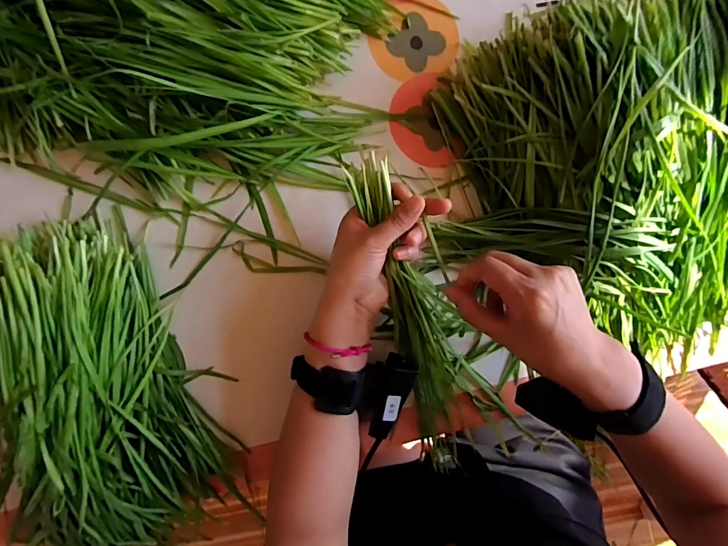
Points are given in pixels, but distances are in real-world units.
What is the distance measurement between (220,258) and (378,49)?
0.270 meters

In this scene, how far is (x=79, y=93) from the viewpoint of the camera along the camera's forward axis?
35.1 centimetres

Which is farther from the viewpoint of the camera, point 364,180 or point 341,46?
point 341,46

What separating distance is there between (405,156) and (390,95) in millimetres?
69

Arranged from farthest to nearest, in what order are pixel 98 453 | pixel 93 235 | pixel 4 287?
pixel 93 235
pixel 98 453
pixel 4 287

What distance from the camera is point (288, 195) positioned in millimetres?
386

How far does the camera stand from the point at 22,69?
35.1cm

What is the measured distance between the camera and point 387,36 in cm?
41.3

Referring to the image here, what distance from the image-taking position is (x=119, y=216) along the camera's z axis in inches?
14.96

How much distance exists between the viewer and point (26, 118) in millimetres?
367

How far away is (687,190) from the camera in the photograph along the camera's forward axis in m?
0.348

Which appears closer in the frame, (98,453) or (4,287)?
(4,287)

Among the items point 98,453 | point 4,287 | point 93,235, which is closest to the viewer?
point 4,287

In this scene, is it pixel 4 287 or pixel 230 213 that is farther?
pixel 230 213

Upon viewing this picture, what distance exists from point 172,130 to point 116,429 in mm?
265

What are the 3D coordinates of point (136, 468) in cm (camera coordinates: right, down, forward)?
(-19.6, 16.9, 33.9)

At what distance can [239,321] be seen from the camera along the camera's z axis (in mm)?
381

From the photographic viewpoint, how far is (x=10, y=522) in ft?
1.162

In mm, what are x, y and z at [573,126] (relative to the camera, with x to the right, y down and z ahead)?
(178, -125, 334)

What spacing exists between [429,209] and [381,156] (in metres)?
0.057

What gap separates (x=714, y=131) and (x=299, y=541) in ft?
1.613

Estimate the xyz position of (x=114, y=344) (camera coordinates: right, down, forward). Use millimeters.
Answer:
(-213, 61, 335)

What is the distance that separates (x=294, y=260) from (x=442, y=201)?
0.521 ft
